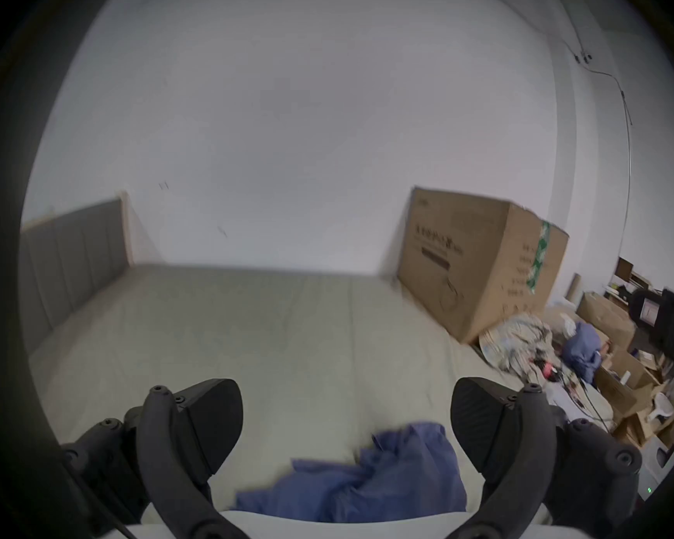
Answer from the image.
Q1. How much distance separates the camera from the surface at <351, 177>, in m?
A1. approximately 0.979 metres

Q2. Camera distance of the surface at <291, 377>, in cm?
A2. approximately 46.3 centimetres

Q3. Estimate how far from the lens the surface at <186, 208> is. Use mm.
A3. approximately 879 millimetres

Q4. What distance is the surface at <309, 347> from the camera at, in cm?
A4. approximately 57.5 centimetres

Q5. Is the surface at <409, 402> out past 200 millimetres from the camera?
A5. yes

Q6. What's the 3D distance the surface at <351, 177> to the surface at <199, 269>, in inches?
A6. approximately 34.1 inches

